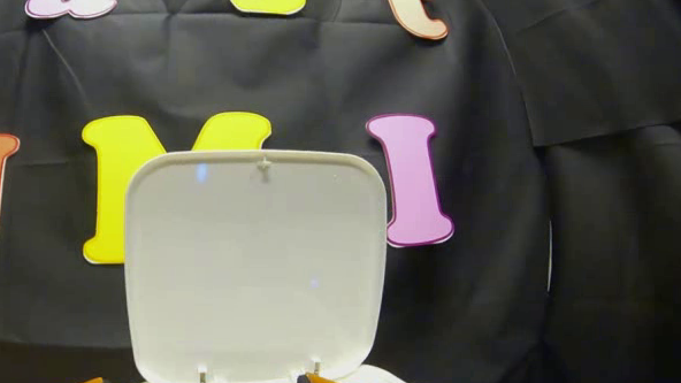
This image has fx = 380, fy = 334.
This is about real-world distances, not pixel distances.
The spot at pixel x=395, y=106 to the spot at pixel x=246, y=138, how far? Don't use digits. Thirty-four centimetres.
If you measured straight from the spot at pixel x=0, y=5 to the spot at pixel x=8, y=162 with a ruler, what would you get? Don't use digits. Forty-seven centimetres.
In the actual world, the spot at pixel x=108, y=315 is how far from the spot at pixel x=486, y=220? Don't use digits. Seventy-six centimetres.
Depth ordering question: the spot at pixel x=486, y=220 in front of the spot at pixel x=108, y=315 relative to the camera? Yes or no? No.
Along the viewing direction, how far away is the spot at pixel x=8, y=162? Don't use digits. Forty-four centimetres.
Depth estimate for the spot at pixel x=395, y=106, please. Don't use digits. Seventy-eight centimetres.
From this vantage point, how far off is the spot at pixel x=147, y=230? Don't use digits. Twenty-one centimetres.
Please tell me the depth of the spot at pixel x=0, y=5 as seen from the camera. Don't use digits. Forty-five centimetres.
